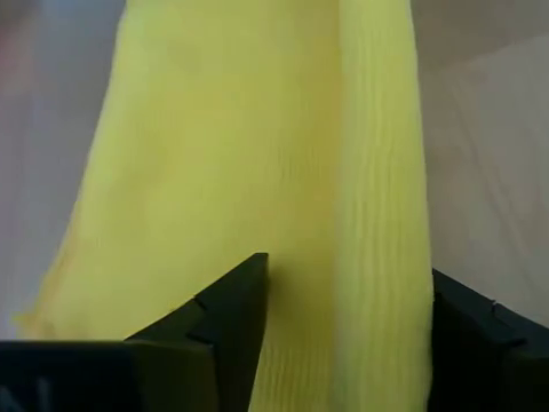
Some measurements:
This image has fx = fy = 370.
Q: What distance separates point (427, 307) from the camera?
A: 7.9 cm
Q: Please tell me whether point (470, 161) or point (22, 42) is farther from the camera.
A: point (22, 42)
Q: Which has the larger distance to the camera, point (310, 345) or point (45, 327)?
A: point (45, 327)
Q: Estimate the true distance between point (310, 345) and point (45, 327).
A: 10.5 cm
Q: Depth to point (212, 68), please.
A: 16.1 cm
Q: does point (389, 150) exceed 4.3 cm in distance from the camera
A: yes
